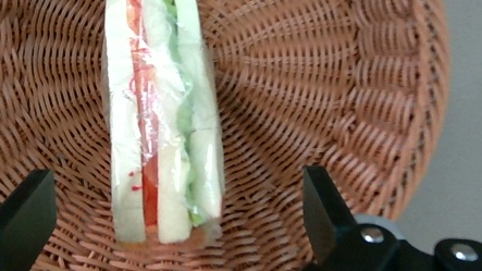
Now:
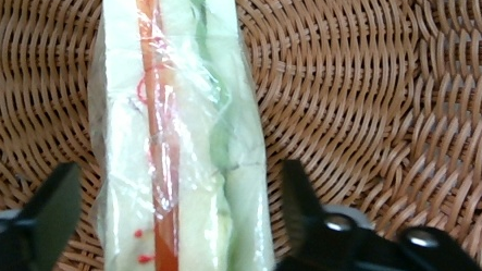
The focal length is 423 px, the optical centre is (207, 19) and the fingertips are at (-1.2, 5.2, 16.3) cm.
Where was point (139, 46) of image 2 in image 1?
[130, 55]
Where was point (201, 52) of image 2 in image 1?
[172, 56]
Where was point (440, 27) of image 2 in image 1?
[368, 20]
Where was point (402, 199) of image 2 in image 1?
[348, 155]
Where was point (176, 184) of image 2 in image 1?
[154, 143]
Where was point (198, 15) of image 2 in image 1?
[171, 30]
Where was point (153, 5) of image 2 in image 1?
[140, 25]
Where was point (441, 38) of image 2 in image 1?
[370, 28]
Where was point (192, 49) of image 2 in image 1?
[166, 54]
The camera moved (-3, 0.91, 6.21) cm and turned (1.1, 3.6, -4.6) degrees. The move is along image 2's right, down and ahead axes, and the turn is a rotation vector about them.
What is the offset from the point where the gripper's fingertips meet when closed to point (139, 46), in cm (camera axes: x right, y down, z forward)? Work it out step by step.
In image 1: (130, 55)
Lens distortion: small
Without the rotation = (130, 55) rotated by (-1.1, -3.6, 4.6) degrees = (99, 56)
Shift in x = 99 - 139 = -40 px
Pixels from centre = 99 - 207 = -108 px
Depth = (focal length · move right - pixels from centre · move ahead) / shift = (423 · (-3) - (-108) · 6.21) / (-40) = (-1269 - (-670.68)) / (-40) = -598.32 / (-40) = 15.0 cm
Right of the camera = (x - centre x) · depth / focal length = (139 - 207) · 15.0 / 423 = -2.4 cm
Down from the camera = (y - centre y) · depth / focal length = (46 - 19) · 15.0 / 423 = 1.0 cm
Offset = (right, down, depth) - fingertips = (-2.4, 1.0, 15.0) - (-1.2, 5.2, 16.3) = (-1.2, -4.2, -1.3) cm
Between the fingers? no
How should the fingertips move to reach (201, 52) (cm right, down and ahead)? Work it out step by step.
In image 1: (172, 56)
Lens distortion: small
Without the rotation = (172, 56) rotated by (-1.1, -3.6, 4.6) degrees = (142, 60)
Shift in x = 142 - 201 = -59 px
Pixels from centre = 142 - 207 = -65 px
Depth = (focal length · move right - pixels from centre · move ahead) / shift = (423 · (-3) - (-65) · 6.21) / (-59) = (-1269 - (-403.65)) / (-59) = -865.35 / (-59) = 14.7 cm
Right of the camera = (x - centre x) · depth / focal length = (201 - 207) · 14.7 / 423 = -0.2 cm
Down from the camera = (y - centre y) · depth / focal length = (52 - 19) · 14.7 / 423 = 1.1 cm
Offset = (right, down, depth) - fingertips = (-0.2, 1.1, 14.7) - (-1.2, 5.2, 16.3) = (1.0, -4.1, -1.6) cm
Between the fingers? no
